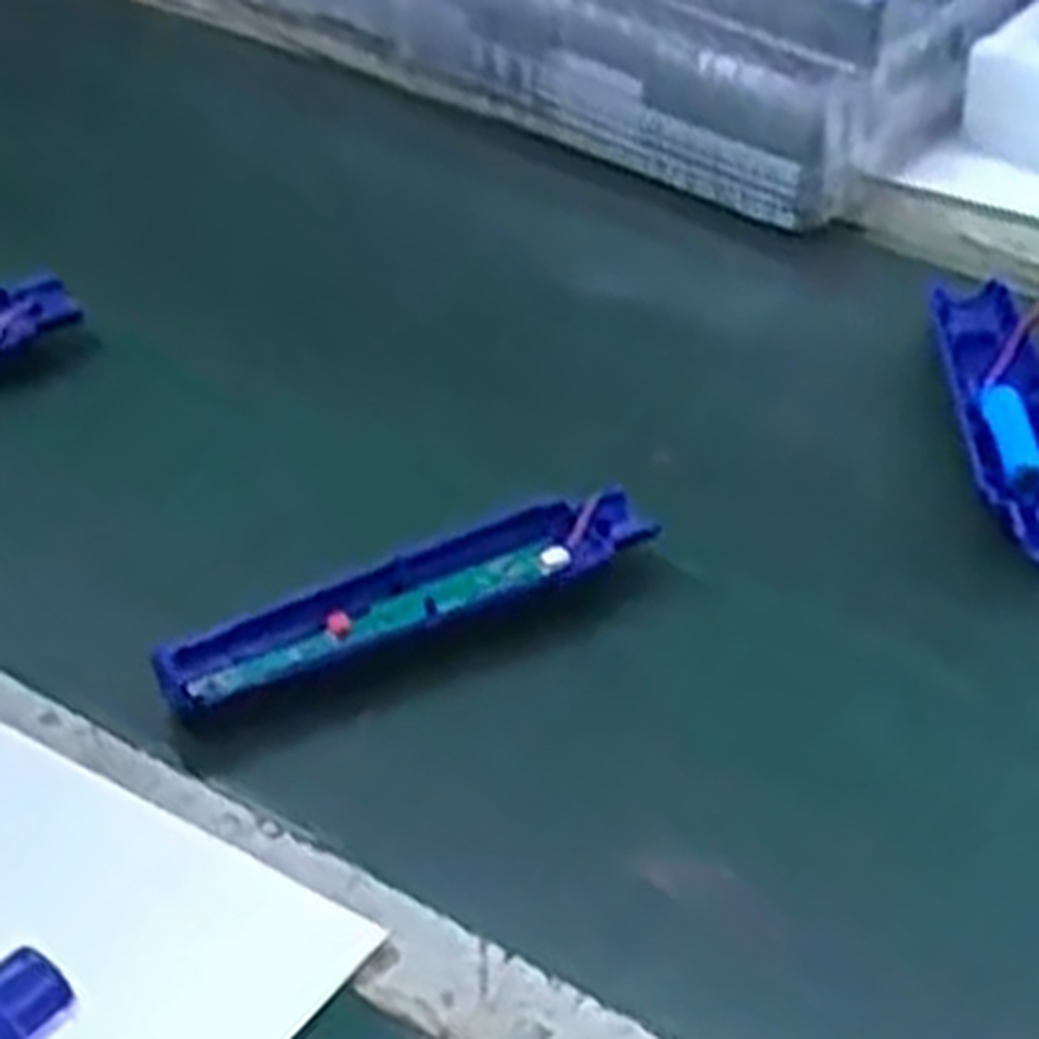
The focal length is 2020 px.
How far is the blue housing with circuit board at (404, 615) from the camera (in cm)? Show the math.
Edges: (161, 690), (637, 512)
Actual span ≈ 16.9 cm
Apparent span = √((637 − 161)² + (690 − 512)²) = 508 px
Depth = focal length × actual span / apparent span = 2020 × 16.9 / 508 = 67.2 cm
